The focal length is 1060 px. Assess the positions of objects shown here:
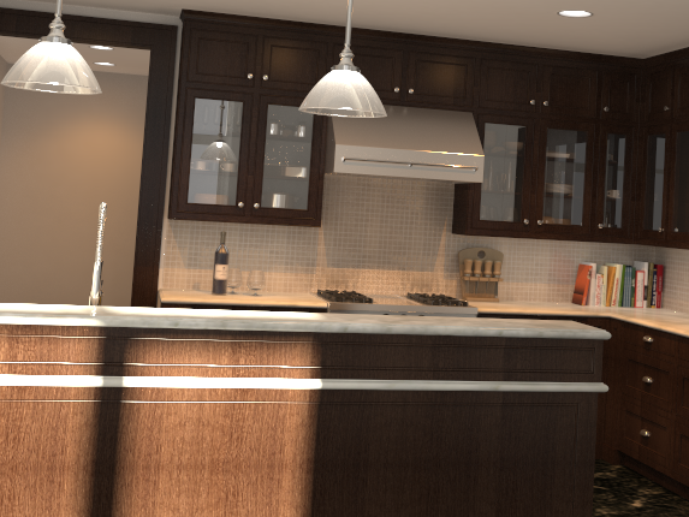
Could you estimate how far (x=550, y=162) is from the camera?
6.85 m

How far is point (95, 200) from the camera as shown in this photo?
395 inches

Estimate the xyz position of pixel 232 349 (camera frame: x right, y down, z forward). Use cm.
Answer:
(-35, 29, 350)

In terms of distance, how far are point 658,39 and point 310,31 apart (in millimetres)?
2118

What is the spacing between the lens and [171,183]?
21.3 feet

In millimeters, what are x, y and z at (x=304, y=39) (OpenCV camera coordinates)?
(-247, -1349, 6482)

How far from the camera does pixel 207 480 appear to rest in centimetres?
351

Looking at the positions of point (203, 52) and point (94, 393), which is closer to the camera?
point (94, 393)

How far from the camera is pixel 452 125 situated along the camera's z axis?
6.59 metres

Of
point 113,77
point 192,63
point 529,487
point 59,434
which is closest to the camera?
point 59,434

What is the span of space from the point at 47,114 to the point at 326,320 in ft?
23.0

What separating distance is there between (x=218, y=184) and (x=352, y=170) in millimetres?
821

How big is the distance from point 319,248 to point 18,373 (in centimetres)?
364

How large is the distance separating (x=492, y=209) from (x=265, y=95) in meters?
1.62

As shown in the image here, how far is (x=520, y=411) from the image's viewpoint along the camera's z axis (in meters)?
3.70

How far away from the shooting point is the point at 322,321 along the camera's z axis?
3.56 m

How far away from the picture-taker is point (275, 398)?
11.6 ft

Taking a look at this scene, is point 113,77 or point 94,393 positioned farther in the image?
point 113,77

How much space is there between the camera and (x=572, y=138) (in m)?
6.87

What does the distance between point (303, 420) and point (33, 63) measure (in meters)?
1.45

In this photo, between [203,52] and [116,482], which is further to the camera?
[203,52]

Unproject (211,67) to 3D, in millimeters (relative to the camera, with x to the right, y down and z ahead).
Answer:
(-802, -1147, 6396)

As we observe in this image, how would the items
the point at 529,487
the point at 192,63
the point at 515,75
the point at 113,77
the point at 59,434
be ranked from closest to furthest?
1. the point at 59,434
2. the point at 529,487
3. the point at 192,63
4. the point at 515,75
5. the point at 113,77
